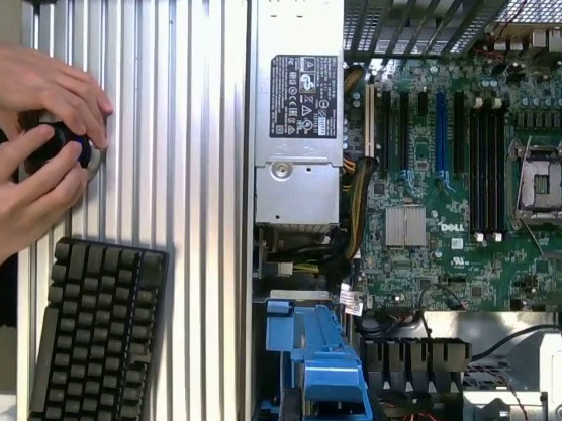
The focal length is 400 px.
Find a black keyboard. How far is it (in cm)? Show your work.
Location: (106, 290)
Edges: (39, 359), (146, 377)
Span in pixels = sqrt((146 - 39)**2 + (377 - 359)**2) = 109 px
Real span ~ 11.5 cm
Distance = focal length * real span / span in pixels = 400 * 11.5 / 109 = 42.2 cm
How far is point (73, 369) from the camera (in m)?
0.419
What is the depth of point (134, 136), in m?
0.460
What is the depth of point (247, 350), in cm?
28.8
